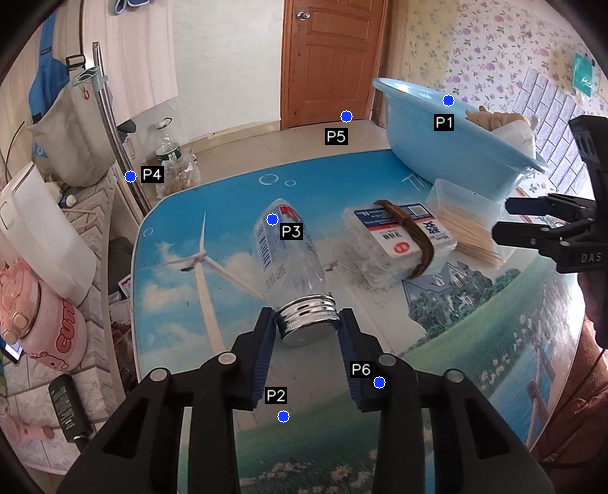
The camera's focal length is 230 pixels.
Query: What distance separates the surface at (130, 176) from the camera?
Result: 0.395 metres
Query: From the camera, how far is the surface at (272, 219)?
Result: 0.132 metres
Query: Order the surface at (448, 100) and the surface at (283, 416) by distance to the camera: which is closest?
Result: the surface at (283, 416)
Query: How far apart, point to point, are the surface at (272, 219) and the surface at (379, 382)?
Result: 0.101 metres
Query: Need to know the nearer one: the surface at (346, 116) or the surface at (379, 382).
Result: the surface at (379, 382)
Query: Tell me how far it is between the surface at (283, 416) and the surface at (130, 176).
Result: 0.547 metres
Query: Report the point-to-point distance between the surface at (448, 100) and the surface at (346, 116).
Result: 1.698 metres
